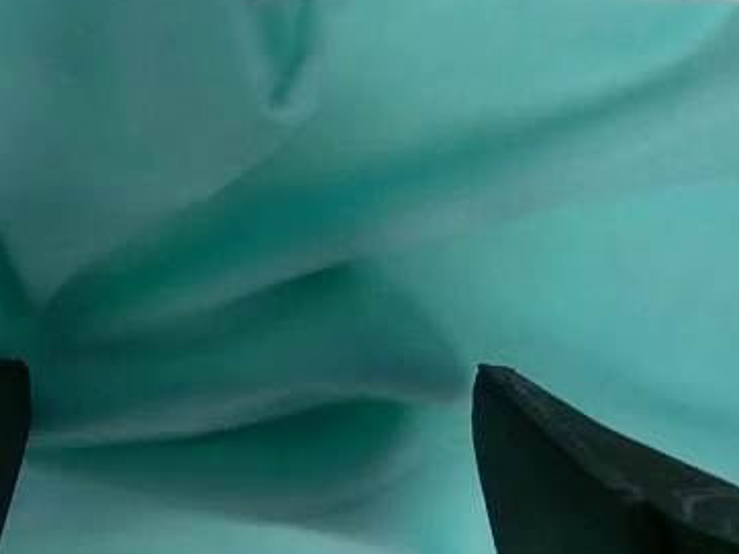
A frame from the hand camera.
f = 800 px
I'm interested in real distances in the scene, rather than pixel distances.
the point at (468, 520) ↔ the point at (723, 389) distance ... 68 mm
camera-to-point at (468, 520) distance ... 190 mm
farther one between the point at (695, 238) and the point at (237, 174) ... The point at (695, 238)
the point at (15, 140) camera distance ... 127 mm
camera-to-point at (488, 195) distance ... 157 mm
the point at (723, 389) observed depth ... 199 mm
